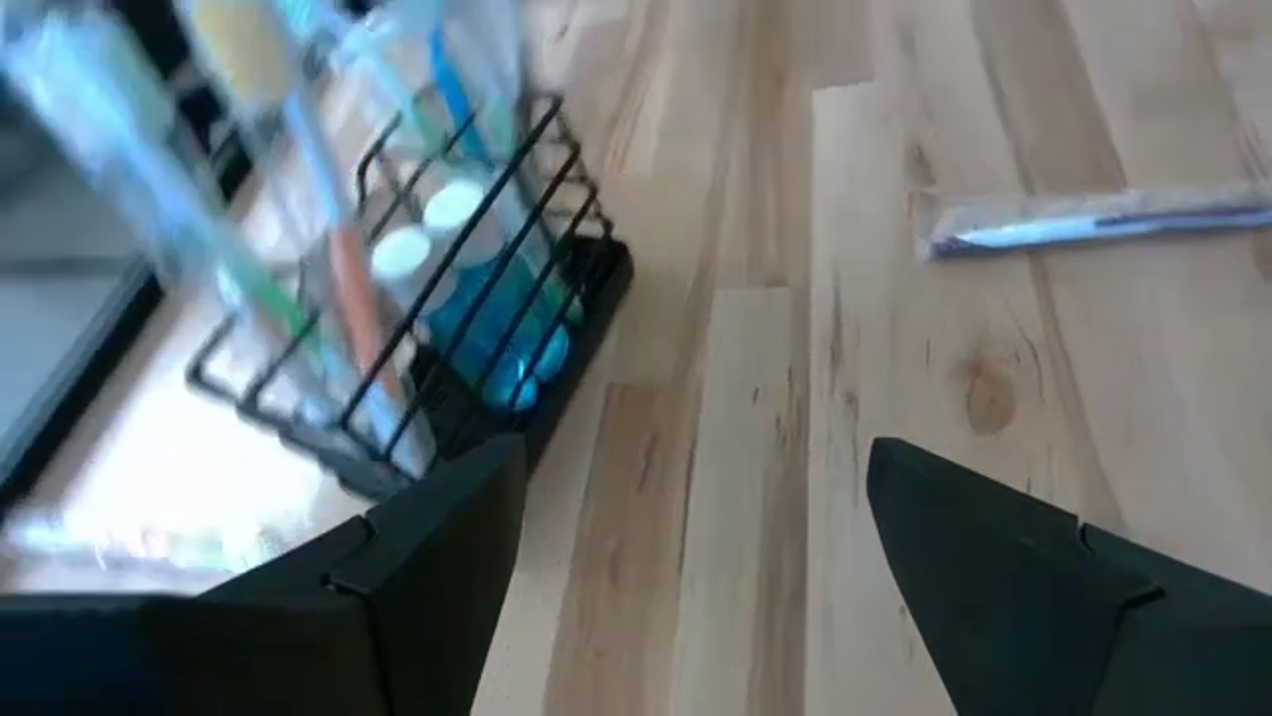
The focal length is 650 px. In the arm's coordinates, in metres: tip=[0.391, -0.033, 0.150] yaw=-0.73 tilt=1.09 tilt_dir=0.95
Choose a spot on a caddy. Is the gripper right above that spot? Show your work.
Caddy: at (430, 299)
Going straight down, the gripper lands at: (754, 690)
Offset right in the picture ≈ -0.091 m
Offset up in the picture ≈ 0.101 m
Picture right, in the arm's axes = (cos(yaw), sin(yaw)) = (cos(-0.73), sin(-0.73)) = (0.745, -0.667)
Picture up, in the arm's axes = (-sin(yaw), cos(yaw)) = (0.667, 0.745)
Move = offset right × picture right + offset up × picture up = -0.091 × (0.745, -0.667) + 0.101 × (0.667, 0.745) = (0.000, 0.136) m
Goal = tip + move = (0.391, -0.033) + (0.000, 0.136) = (0.391, 0.103) m
Distance to move = √(0.000² + 0.136²) = 0.136 m
Lined up (within 0.02 m)? 0.136 ≥ 0.02, so no
